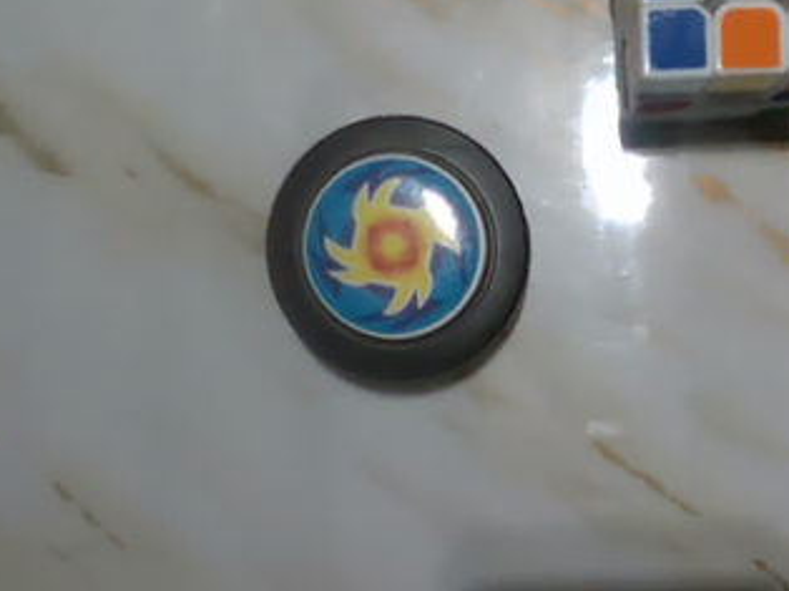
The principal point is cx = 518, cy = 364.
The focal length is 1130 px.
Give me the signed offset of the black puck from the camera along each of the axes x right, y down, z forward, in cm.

[-3.3, -3.5, 31.0]

